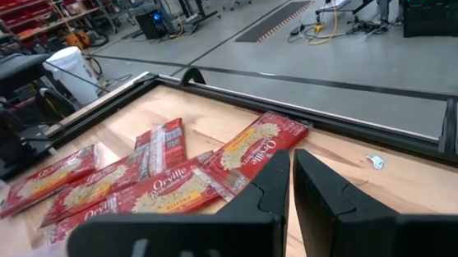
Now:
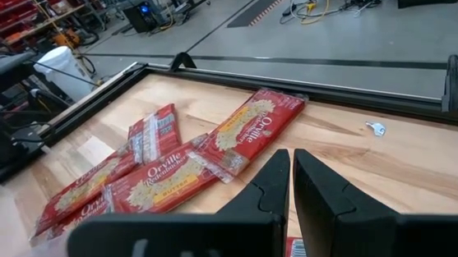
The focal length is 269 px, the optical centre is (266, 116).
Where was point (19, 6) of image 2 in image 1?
[34, 3]
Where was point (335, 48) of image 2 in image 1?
[340, 70]
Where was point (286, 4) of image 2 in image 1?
[295, 24]
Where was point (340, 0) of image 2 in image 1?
[348, 24]
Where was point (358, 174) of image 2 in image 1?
hidden
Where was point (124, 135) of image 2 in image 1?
[131, 144]
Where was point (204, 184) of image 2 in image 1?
[207, 201]
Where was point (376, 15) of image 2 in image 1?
[382, 41]
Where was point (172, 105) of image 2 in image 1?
[180, 119]
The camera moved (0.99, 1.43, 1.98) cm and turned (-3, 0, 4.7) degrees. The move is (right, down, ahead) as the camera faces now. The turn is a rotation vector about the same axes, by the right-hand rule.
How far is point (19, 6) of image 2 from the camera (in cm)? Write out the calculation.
In image 1: (34, 3)
Lens distortion: small
With the camera's turn undone = (34, 3) rotated by (3, 0, -4.7) degrees = (20, 6)
Shift in x = 20 − 19 = 1 px, too small to triangulate
Estimated depth ≈ 449.9 cm
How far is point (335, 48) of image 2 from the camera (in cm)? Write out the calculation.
In image 1: (340, 70)
Lens distortion: small
With the camera's turn undone = (340, 70) rotated by (3, 0, -4.7) degrees = (336, 49)
Shift in x = 336 − 335 = 1 px, too small to triangulate
Estimated depth ≈ 230.4 cm
